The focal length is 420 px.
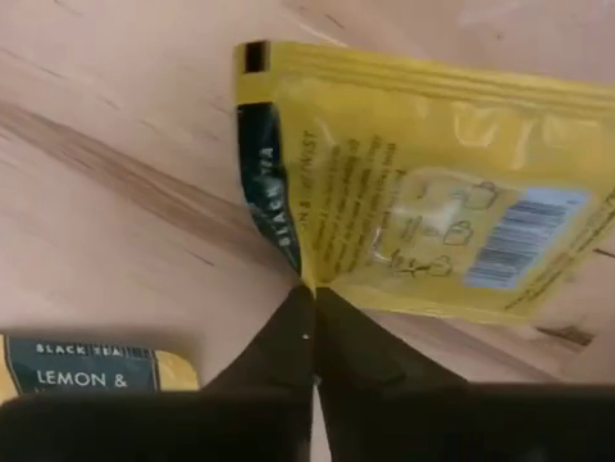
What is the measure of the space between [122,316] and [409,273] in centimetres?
7.2

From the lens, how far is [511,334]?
110 millimetres

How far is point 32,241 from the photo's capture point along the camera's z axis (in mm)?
93

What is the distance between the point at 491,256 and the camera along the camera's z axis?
0.326 ft

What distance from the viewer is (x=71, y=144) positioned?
0.086 m

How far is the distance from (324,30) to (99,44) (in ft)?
0.147

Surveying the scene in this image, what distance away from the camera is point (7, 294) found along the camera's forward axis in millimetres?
98

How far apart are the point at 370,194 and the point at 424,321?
0.039m

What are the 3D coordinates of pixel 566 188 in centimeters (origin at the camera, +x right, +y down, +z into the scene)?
(5.4, -0.9, 9.2)

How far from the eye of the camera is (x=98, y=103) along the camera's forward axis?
83 mm

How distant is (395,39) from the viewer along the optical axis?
83 mm

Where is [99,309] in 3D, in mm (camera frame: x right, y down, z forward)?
(-53, 20, 101)

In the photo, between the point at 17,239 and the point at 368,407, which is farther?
the point at 17,239

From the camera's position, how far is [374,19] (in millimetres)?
81

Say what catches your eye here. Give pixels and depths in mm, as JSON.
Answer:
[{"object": "yellow packet", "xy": [351, 238], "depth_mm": 98}, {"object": "mat", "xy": [382, 353], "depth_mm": 70}]

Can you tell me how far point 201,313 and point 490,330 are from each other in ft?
0.241

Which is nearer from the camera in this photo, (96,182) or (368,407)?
(368,407)
